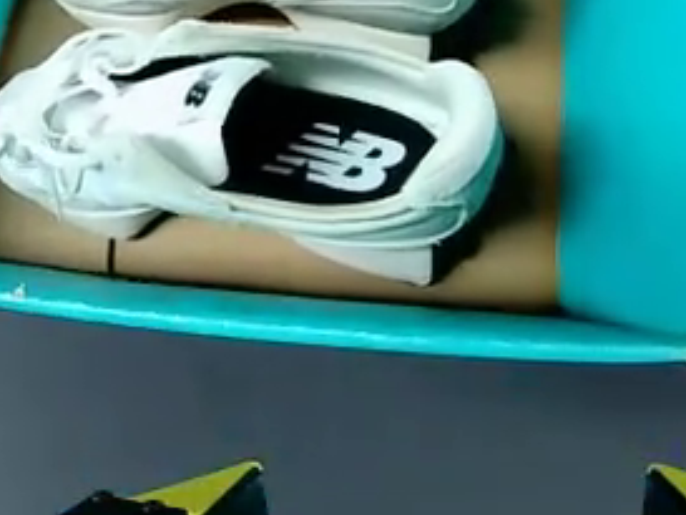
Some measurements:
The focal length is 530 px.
Q1. camera-to-pixel (x=546, y=169) minus camera-to-pixel (x=669, y=157), in millimeters? Tell me briefly.
A1. My estimate is 123mm.

Q2. Need depth of pixel (x=157, y=182) from the camera. Answer in millimeters. Tell me briefly.
A2. About 185mm.

Q3. How much distance separates the camera from pixel (x=169, y=204), in millimeters? Tell me briefly.
A3. Around 197mm.

